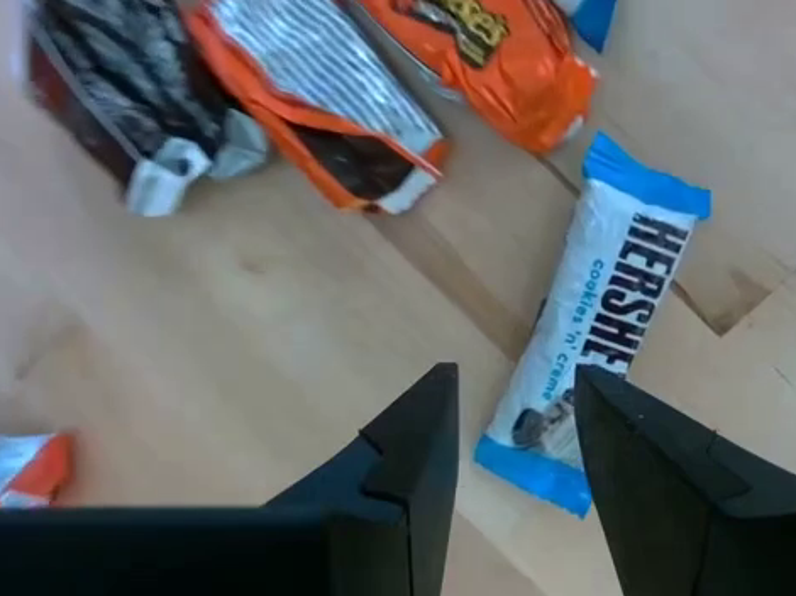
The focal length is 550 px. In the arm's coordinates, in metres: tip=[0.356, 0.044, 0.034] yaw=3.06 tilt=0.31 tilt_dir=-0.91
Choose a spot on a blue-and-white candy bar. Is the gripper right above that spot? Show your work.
Blue-and-white candy bar: at (602, 339)
Spot straight below the gripper: (548, 361)
Error right in the image ≈ 0.013 m
Error up in the image ≈ 0.006 m
Image right, in the arm's axes = (cos(yaw), sin(yaw)) = (cos(3.06), sin(3.06)) = (-0.997, 0.082)
Image up, in the arm's axes = (-sin(yaw), cos(yaw)) = (-0.082, -0.997)
Move = error right × image right + error up × image up = 0.013 × (-0.997, 0.082) + 0.006 × (-0.082, -0.997) = (-0.013, -0.005) m
Target = tip + move = (0.356, 0.044) + (-0.013, -0.005) = (0.343, 0.039) m
Length of the move = √((-0.013)² + (-0.005)²) = 0.014 m
Lined up (within 0.02 m)? 0.014 < 0.02, so yes
